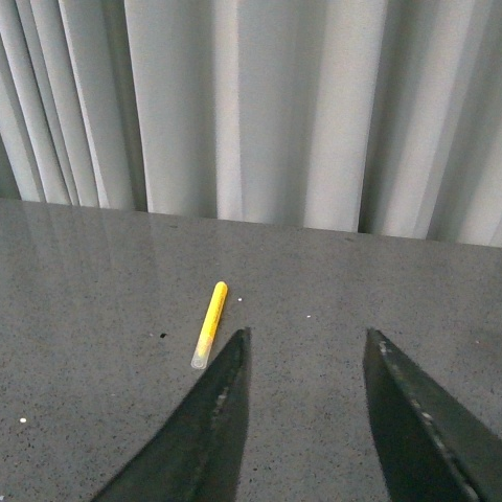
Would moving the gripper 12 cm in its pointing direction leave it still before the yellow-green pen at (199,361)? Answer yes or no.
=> Yes
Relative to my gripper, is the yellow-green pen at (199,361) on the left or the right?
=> Hmm, left.
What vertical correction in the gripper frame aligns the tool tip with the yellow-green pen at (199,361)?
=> Go 22.8 cm down.
